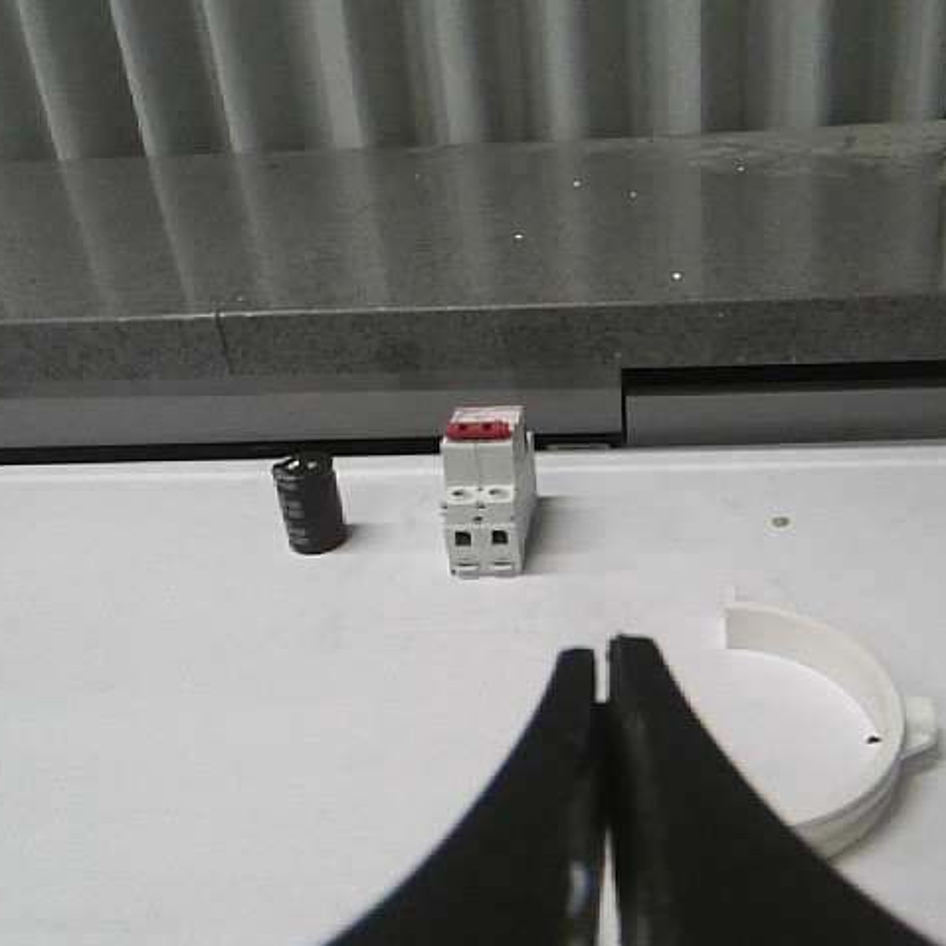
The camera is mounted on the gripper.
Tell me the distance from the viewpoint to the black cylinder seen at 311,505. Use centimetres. Looks like 49.3cm.
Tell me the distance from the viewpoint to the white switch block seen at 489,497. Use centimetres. Looks like 46.2cm.
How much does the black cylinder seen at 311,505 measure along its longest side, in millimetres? I'd put the black cylinder seen at 311,505 at 53mm.
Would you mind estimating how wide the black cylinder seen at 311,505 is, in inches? I'd estimate 1.2in.
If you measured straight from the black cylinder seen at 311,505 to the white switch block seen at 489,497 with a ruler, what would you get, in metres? About 0.098m, straight-line.
